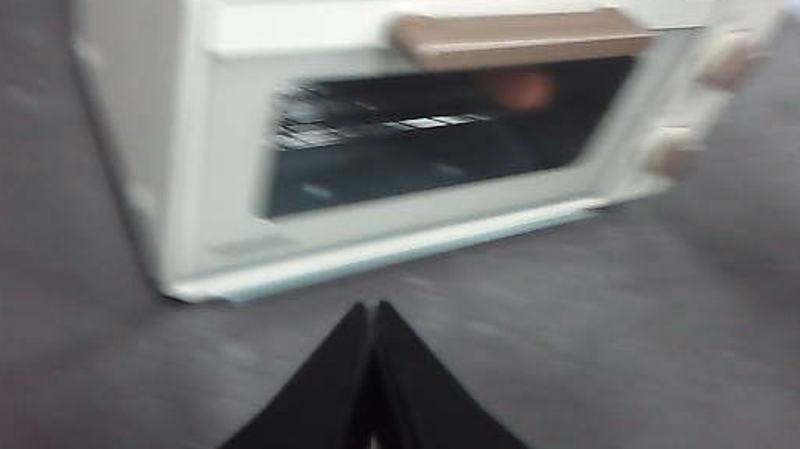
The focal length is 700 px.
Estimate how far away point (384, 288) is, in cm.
43.1
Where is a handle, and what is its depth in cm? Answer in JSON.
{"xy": [452, 42], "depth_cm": 28.3}
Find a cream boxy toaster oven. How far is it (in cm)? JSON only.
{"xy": [381, 34], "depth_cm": 29.2}
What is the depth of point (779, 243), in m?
0.573
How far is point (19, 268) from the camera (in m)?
0.375
